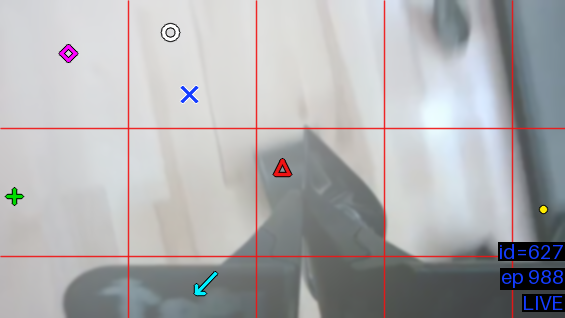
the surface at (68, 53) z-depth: 0.210 meters
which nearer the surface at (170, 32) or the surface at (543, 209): the surface at (170, 32)
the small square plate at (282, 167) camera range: 0.244 meters
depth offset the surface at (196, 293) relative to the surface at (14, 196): -0.160 meters
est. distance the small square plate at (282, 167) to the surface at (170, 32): 0.144 meters
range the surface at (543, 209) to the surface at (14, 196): 0.522 meters
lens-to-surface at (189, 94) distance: 0.235 meters
